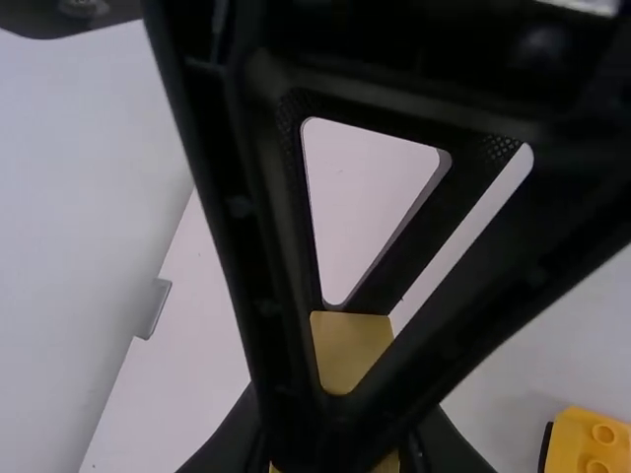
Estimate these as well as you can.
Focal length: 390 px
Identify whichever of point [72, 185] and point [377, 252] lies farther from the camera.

Point [72, 185].

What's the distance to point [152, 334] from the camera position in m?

0.404 metres.

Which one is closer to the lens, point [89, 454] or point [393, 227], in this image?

Point [393, 227].

